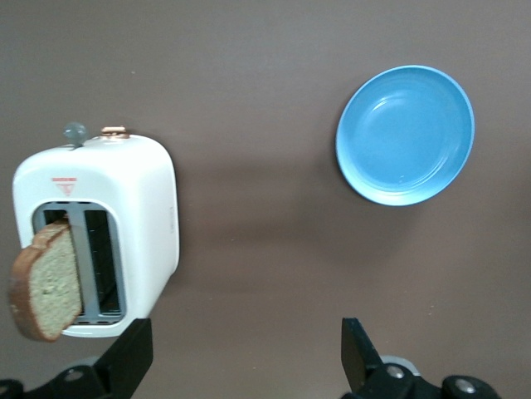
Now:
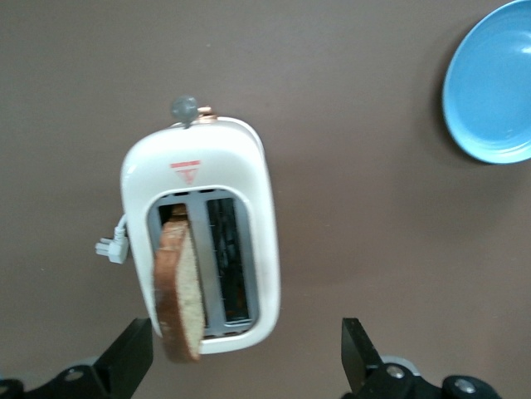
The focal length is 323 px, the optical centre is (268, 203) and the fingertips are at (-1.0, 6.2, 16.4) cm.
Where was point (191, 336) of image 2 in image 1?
[46, 319]
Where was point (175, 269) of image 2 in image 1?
[32, 264]
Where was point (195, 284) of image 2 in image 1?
[68, 277]
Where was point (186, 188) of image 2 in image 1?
[65, 198]
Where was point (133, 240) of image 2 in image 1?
[20, 235]
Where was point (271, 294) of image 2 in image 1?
[138, 294]
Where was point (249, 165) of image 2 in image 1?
[119, 186]
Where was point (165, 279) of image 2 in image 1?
[19, 271]
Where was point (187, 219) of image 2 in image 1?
[68, 223]
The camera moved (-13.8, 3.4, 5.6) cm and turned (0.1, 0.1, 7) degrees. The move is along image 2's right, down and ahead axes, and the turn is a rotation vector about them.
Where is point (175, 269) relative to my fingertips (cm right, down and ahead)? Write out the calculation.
Match in image 1: (32, 264)
Lens distortion: small
Corrected for the turn = (32, 264) rotated by (-0.1, -0.1, -7) degrees = (40, 293)
Shift in x = 40 − 175 = -135 px
Pixels from centre = 40 − 268 = -228 px
Depth = (focal length × move right − pixels from centre × move ahead) / shift = (323 × (-13.8) − (-228) × 5.6) / (-135) = (-4457.4 − (-1276.8)) / (-135) = -3180.6 / (-135) = 23.6 cm
Right of the camera = (x − centre x) × depth / focal length = (175 − 268) × 23.6 / 323 = -6.8 cm
Down from the camera = (y − centre y) × depth / focal length = (269 − 203) × 23.6 / 323 = 4.8 cm
Offset = (right, down, depth) − fingertips = (-6.8, 4.8, 23.6) − (-1.0, 6.2, 16.4) = (-5.8, -1.4, 7.2) cm
Between the fingers? no
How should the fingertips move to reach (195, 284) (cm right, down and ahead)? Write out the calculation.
Match in image 1: (68, 277)
Lens distortion: small
Corrected for the turn = (68, 277) rotated by (-0.1, -0.1, -7) degrees = (78, 302)
Shift in x = 78 − 195 = -117 px
Pixels from centre = 78 − 268 = -190 px
Depth = (focal length × move right − pixels from centre × move ahead) / shift = (323 × (-13.8) − (-190) × 5.6) / (-117) = (-4457.4 − (-1064)) / (-117) = -3393.4 / (-117) = 29.0 cm
Right of the camera = (x − centre x) × depth / focal length = (195 − 268) × 29.0 / 323 = -6.6 cm
Down from the camera = (y − centre y) × depth / focal length = (284 − 203) × 29.0 / 323 = 7.3 cm
Offset = (right, down, depth) − fingertips = (-6.6, 7.3, 29.0) − (-1.0, 6.2, 16.4) = (-5.6, 1.1, 12.6) cm
Between the fingers? no
